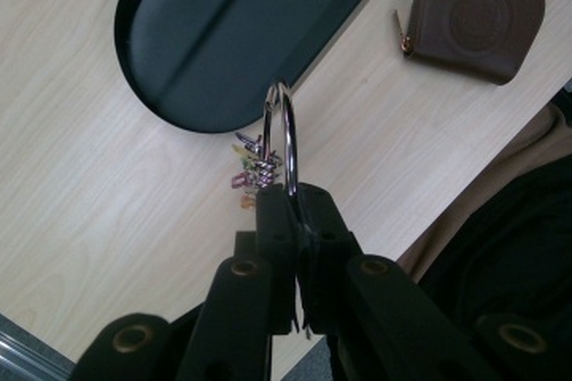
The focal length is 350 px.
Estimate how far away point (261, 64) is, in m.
0.312
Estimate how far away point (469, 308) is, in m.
0.393
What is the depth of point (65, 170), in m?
0.321
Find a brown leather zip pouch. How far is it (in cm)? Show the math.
Location: (471, 35)
Edge pixels: (402, 42), (531, 42)
Apparent size = 531 − 402 = 129 px
Physical size ≈ 10.9 cm
Depth = focal length × physical size / apparent size = 350 × 10.9 / 129 = 29.6 cm
